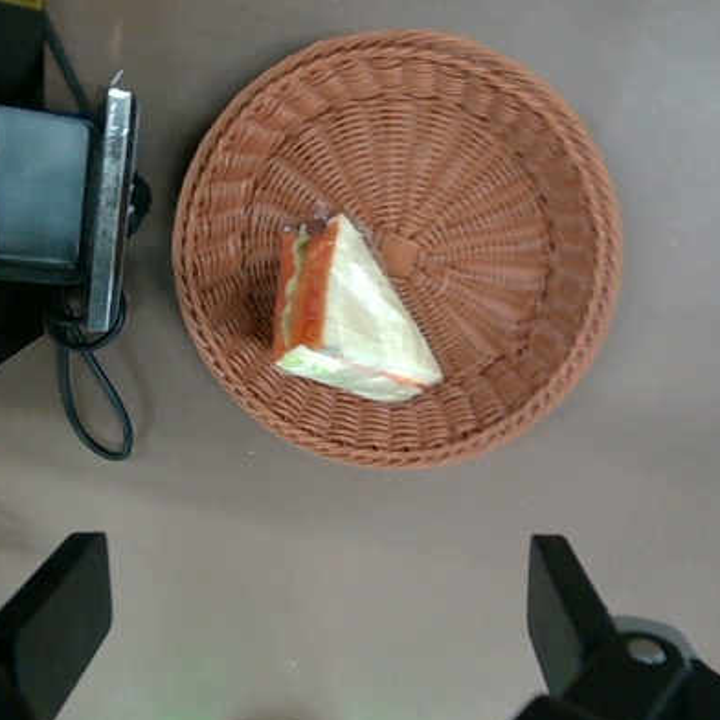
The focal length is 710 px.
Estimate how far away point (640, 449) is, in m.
0.56
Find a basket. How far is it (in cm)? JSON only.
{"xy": [520, 195], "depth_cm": 48.8}
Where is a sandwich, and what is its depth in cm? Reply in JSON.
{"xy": [357, 315], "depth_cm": 43.8}
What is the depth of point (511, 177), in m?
0.48
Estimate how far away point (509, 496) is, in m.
0.58
